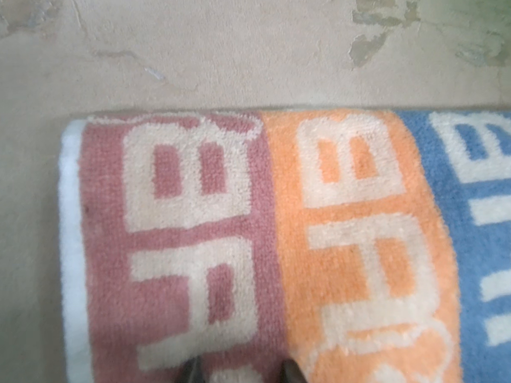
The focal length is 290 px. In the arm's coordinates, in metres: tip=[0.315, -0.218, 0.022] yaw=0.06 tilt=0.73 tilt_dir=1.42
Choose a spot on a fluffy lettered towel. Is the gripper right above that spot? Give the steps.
Fluffy lettered towel: at (390, 247)
Where the gripper would land: (239, 347)
Gap right in the picture ≈ 0.054 m
Gap up in the picture ≈ 0.030 m
Picture right, in the arm's axes = (cos(yaw), sin(yaw)) = (cos(0.06), sin(0.06)) = (0.998, 0.060)
Picture up, in the arm's axes = (-sin(yaw), cos(yaw)) = (-0.060, 0.998)
Move = gap right · picture right + gap up · picture up = 0.054 · (0.998, 0.060) + 0.030 · (-0.060, 0.998) = (0.052, 0.033) m
Target = tip + move = (0.315, -0.218) + (0.052, 0.033) = (0.367, -0.185) m
Length of the move = √(0.052² + 0.033²) = 0.062 m
Lined up (within 0.02 m)? 0.062 ≥ 0.02, so no
